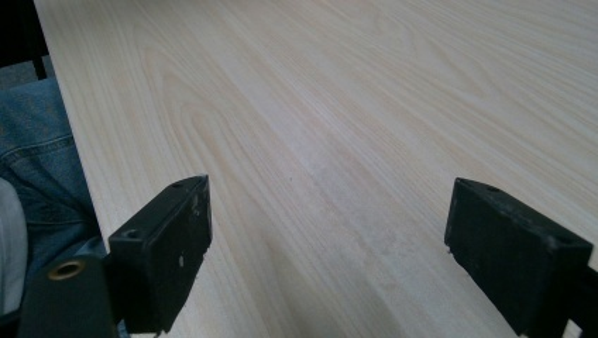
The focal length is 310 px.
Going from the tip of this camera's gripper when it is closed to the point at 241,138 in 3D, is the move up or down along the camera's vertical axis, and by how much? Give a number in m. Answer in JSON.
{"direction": "up", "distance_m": 0.024}

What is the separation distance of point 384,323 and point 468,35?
22.5 cm

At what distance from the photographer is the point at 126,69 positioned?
22.7 centimetres

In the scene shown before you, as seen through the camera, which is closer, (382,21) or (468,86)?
(468,86)

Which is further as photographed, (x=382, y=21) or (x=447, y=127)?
(x=382, y=21)

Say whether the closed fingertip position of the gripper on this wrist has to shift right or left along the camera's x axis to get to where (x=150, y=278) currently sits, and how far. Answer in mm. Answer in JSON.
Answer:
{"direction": "left", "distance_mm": 40}

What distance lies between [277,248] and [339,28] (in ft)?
0.62

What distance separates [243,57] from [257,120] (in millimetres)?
67

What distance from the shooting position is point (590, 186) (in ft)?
0.52

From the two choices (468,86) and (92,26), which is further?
(92,26)

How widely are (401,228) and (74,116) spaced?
0.704ft

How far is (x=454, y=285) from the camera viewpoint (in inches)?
5.18

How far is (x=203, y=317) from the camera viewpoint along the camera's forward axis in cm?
12.8

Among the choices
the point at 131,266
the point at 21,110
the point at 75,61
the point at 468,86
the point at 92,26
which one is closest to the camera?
the point at 131,266

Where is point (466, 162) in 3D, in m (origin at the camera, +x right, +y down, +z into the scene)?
(0.093, -0.003, 0.169)

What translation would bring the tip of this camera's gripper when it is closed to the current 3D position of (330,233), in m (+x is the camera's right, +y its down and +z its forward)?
(0.007, 0.024, 0.035)

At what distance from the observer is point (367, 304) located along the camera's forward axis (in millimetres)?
128

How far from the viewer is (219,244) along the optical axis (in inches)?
5.75

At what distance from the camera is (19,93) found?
0.34 m

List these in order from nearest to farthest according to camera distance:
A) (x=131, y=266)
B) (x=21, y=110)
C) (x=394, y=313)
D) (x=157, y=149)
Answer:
(x=131, y=266) → (x=394, y=313) → (x=157, y=149) → (x=21, y=110)

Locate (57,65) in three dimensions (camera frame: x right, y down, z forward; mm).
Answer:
(-186, -80, 234)

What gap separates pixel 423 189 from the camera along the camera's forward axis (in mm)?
160

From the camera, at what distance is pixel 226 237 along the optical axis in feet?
0.48

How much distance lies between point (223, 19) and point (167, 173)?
15.8 cm

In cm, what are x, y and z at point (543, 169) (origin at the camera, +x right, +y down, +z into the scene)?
(13.2, 0.1, 16.4)

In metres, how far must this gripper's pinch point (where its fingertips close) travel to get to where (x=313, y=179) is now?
0.05

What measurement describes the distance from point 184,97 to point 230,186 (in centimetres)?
8.2
